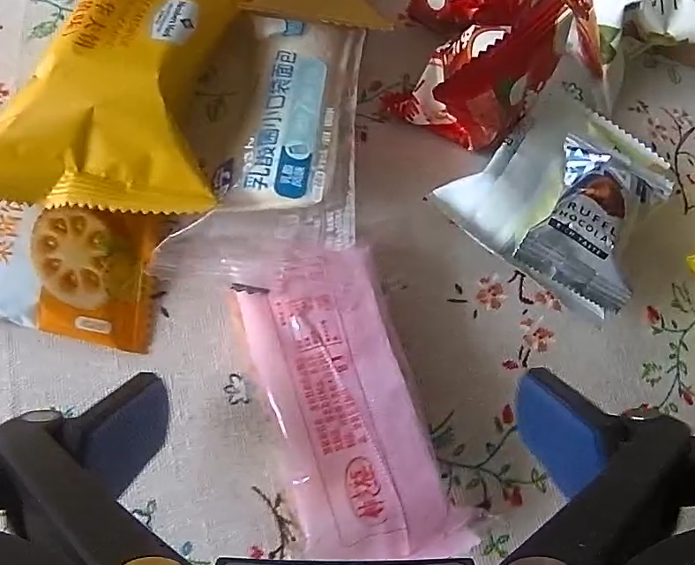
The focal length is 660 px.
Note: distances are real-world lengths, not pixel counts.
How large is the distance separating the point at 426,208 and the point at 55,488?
154mm

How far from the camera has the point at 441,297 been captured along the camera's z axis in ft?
0.64

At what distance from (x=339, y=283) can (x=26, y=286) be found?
0.287 ft

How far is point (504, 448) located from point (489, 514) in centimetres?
2.0

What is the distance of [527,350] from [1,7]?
0.24 metres

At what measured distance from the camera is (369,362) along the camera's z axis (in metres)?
0.16

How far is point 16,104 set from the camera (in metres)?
0.16

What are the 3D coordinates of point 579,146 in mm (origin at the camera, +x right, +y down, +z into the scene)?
(74, -43, 199)

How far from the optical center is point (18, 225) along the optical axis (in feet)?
0.57

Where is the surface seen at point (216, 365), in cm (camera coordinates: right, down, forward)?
(-3.6, 2.3, 18.1)

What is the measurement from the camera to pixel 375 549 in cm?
15.0

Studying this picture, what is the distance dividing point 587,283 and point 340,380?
0.08 m

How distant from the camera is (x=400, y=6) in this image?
24.7 centimetres

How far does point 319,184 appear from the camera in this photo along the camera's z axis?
6.93 inches

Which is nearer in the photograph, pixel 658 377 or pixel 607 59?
pixel 658 377

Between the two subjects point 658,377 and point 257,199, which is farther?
point 658,377

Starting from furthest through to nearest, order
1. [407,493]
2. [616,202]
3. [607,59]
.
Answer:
[607,59] > [616,202] > [407,493]

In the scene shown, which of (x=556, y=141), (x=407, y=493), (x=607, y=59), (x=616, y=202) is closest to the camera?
(x=407, y=493)

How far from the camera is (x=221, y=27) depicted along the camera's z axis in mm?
199

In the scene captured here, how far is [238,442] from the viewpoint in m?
0.17

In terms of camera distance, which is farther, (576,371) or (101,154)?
(576,371)

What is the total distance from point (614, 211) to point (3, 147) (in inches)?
6.82

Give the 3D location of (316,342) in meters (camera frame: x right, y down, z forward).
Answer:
(-0.008, 0.015, 0.161)
